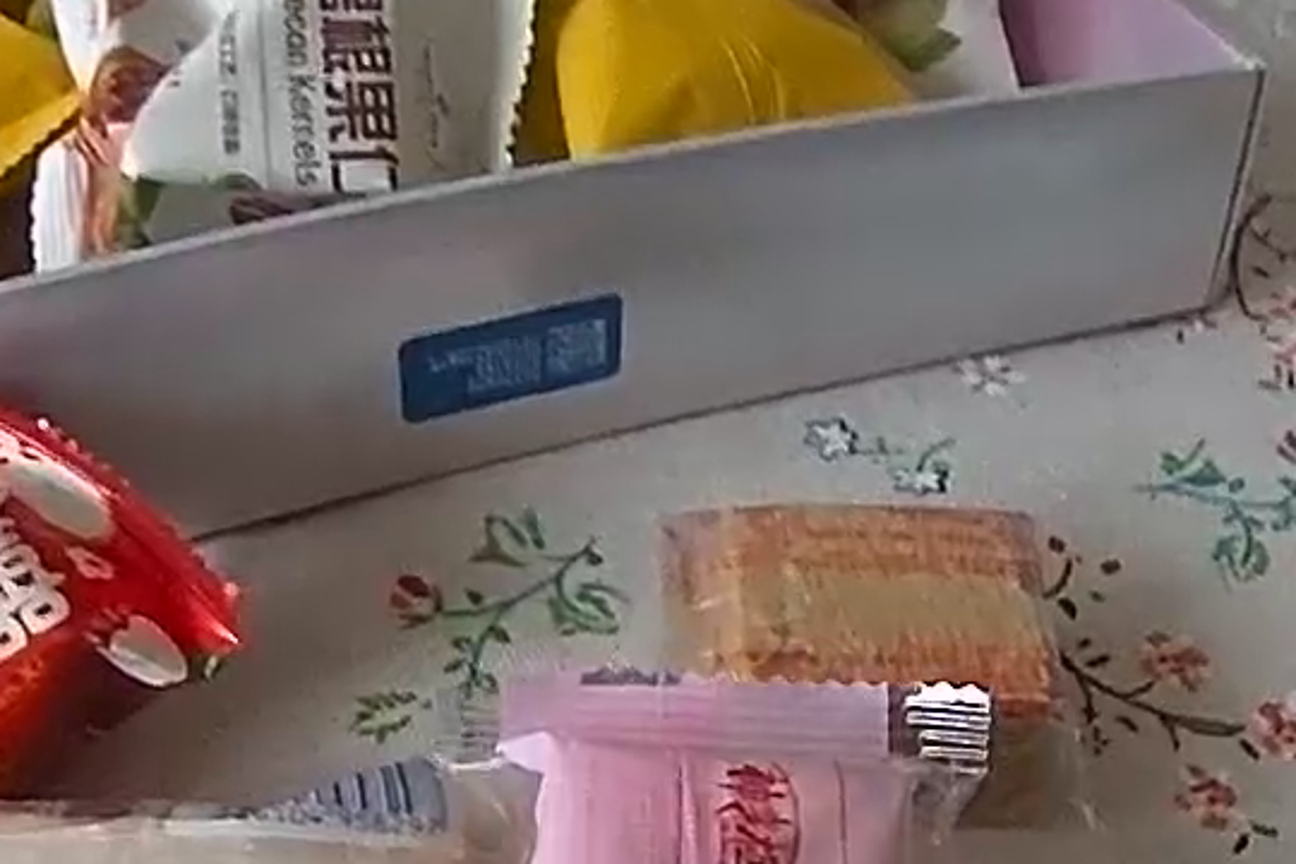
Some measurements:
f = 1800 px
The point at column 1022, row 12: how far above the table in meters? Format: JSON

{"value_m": 0.028}

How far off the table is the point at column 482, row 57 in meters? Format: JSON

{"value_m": 0.043}

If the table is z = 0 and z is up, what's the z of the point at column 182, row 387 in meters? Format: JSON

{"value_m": 0.028}

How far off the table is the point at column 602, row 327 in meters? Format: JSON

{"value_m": 0.023}

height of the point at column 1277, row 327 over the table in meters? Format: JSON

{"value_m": 0.000}

